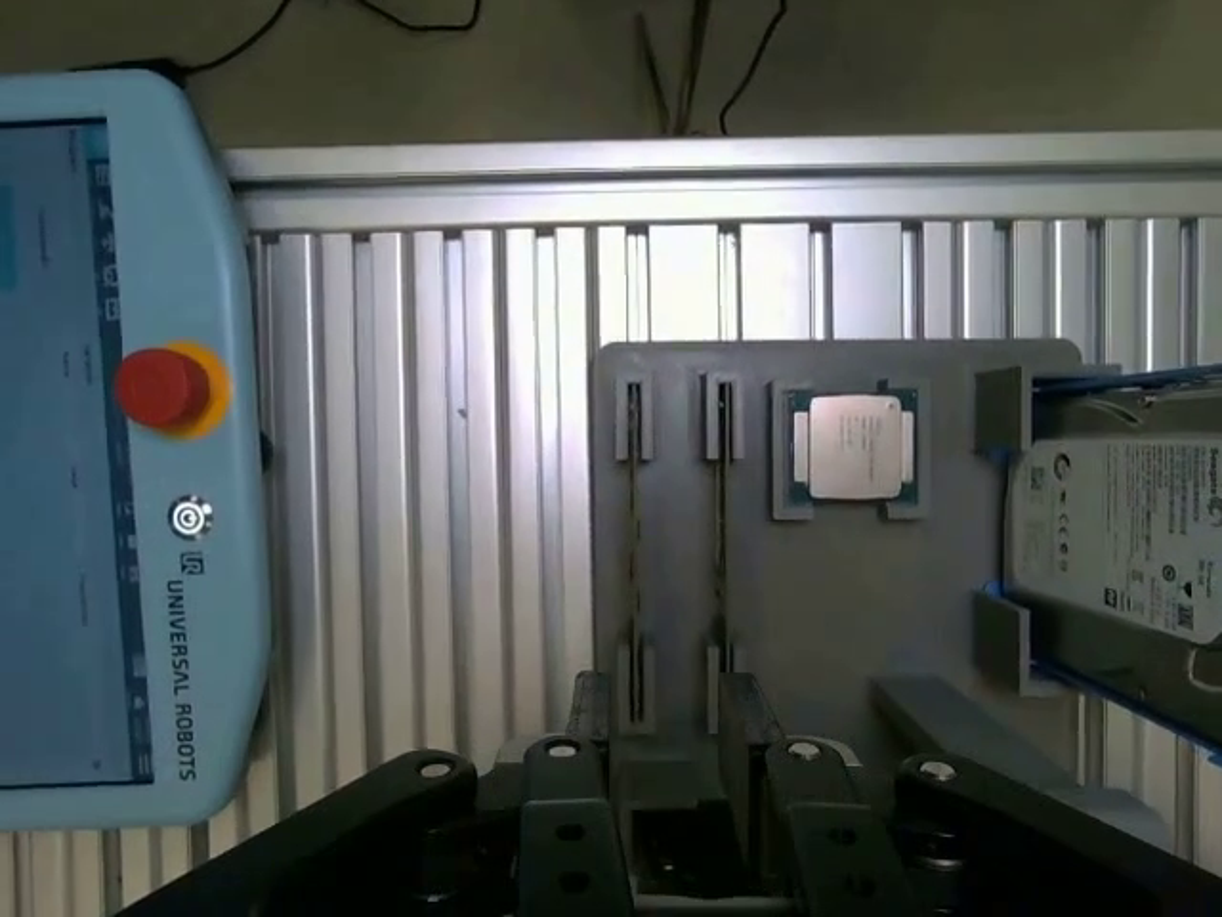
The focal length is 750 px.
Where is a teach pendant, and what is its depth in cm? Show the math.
Pixel: (115, 438)
Edges: (135, 71), (135, 826)
Apparent span = 826 - 71 = 755 px
Actual span ≈ 29.6 cm
Distance from the camera = focal length · actual span / apparent span = 750 · 29.6 / 755 = 29.4 cm
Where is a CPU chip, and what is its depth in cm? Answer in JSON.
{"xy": [854, 453], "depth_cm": 30.6}
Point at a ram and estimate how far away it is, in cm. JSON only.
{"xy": [720, 556], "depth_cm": 31.8}
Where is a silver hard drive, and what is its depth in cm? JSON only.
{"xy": [1125, 537], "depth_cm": 24.1}
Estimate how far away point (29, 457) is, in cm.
29.5
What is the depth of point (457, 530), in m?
0.332
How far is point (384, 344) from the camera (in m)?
0.330
